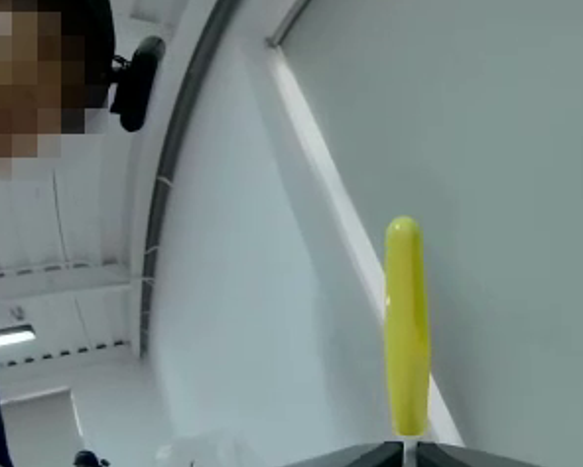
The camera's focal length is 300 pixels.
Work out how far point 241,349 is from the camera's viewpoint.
about 37.6 inches
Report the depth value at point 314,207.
about 28.9 inches
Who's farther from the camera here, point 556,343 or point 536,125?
point 536,125
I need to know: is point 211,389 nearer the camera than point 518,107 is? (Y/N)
N
